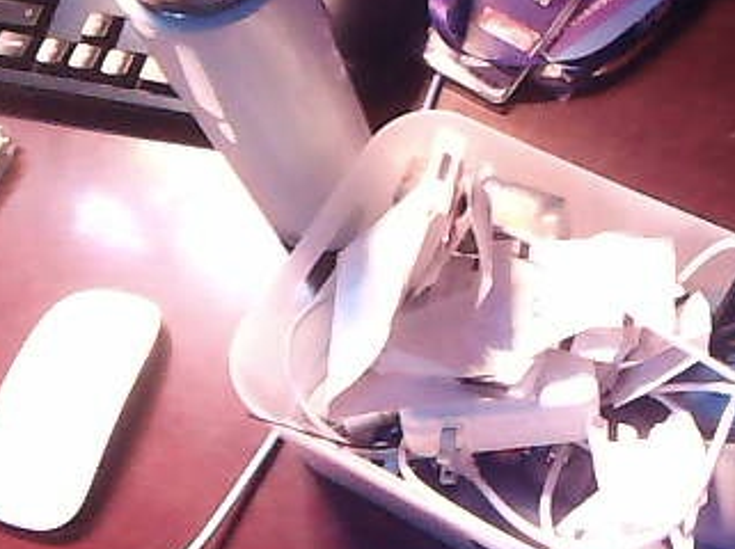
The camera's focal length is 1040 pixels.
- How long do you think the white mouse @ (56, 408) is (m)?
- around 0.115 metres
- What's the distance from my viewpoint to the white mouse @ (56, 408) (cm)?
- around 48.3 centimetres
